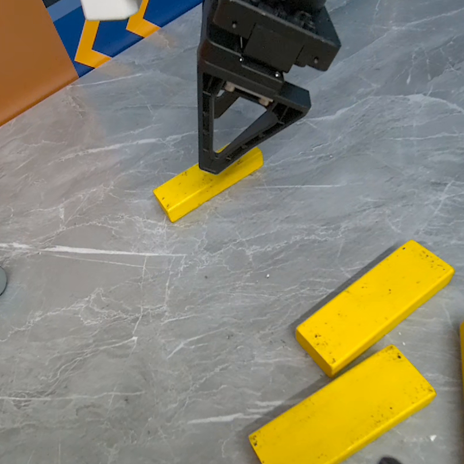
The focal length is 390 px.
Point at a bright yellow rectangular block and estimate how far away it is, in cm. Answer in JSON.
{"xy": [353, 321], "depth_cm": 22.0}
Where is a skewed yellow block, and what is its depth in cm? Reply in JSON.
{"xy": [192, 187], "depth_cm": 31.0}
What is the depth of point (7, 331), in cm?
29.9
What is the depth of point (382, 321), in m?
0.22
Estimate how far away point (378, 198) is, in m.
0.28
